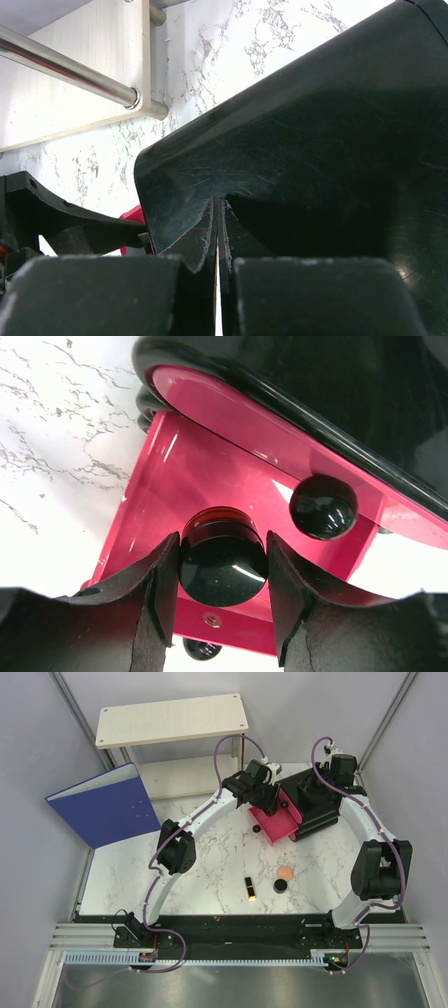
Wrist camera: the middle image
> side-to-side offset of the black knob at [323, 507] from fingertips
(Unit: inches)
right 1.7 in
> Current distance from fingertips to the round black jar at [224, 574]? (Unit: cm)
around 2.6 cm
